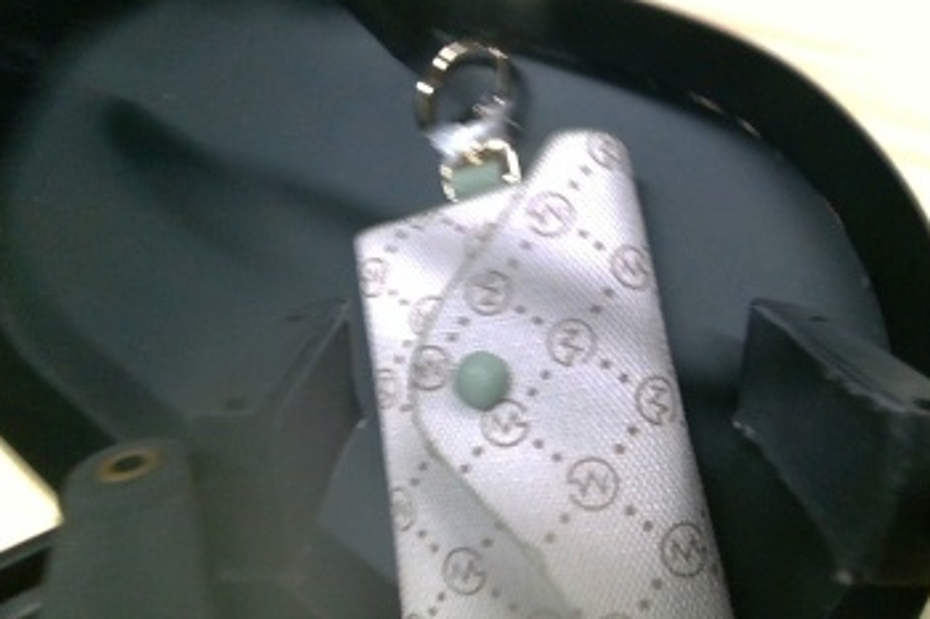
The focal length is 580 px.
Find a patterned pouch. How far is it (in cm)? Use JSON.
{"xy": [538, 407], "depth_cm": 10.3}
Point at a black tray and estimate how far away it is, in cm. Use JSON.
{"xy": [134, 181], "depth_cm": 18.3}
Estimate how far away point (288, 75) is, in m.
0.17
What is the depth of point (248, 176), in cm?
16.7
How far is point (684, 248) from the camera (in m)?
0.12
